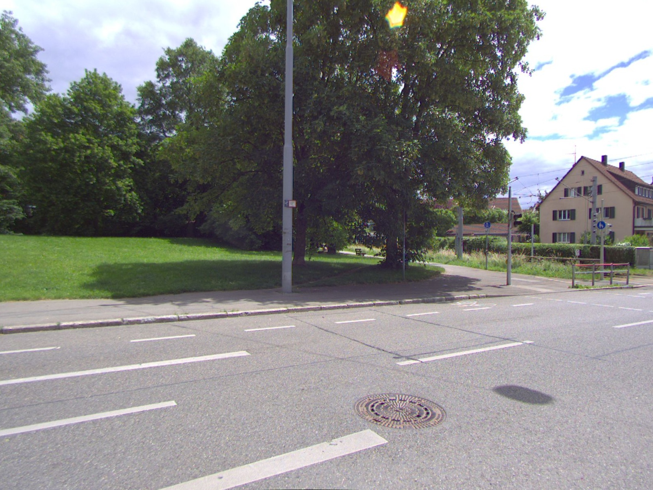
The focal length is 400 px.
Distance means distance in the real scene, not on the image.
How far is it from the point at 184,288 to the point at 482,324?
813 cm

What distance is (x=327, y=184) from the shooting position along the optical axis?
43.6 ft

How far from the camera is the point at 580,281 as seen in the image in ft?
56.8

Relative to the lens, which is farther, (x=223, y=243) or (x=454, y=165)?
(x=223, y=243)

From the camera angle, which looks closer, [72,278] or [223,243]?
[72,278]

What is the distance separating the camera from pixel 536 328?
25.5 feet

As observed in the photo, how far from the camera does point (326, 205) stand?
541 inches

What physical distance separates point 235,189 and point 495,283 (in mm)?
12509

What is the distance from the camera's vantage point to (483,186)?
17.7 meters

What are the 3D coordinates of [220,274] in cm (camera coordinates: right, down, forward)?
(-381, 101, 1425)

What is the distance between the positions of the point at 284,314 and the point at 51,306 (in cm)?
495

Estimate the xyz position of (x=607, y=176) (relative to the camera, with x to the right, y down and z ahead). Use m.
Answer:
(33.85, -7.92, 49.79)

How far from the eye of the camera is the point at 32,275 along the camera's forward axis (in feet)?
39.8

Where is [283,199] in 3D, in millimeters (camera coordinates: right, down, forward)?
(-1286, -1291, 11969)

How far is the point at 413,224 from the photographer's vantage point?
65.3ft

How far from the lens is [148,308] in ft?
28.1

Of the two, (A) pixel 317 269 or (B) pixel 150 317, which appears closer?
(B) pixel 150 317

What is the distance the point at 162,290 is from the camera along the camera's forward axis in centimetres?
1136

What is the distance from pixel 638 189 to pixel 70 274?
63361mm

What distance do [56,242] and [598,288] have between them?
28.8 m

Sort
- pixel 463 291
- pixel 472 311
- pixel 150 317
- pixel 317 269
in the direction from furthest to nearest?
pixel 317 269
pixel 463 291
pixel 472 311
pixel 150 317

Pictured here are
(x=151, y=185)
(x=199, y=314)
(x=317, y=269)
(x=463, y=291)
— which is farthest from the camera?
(x=151, y=185)

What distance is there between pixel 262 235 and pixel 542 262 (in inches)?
832
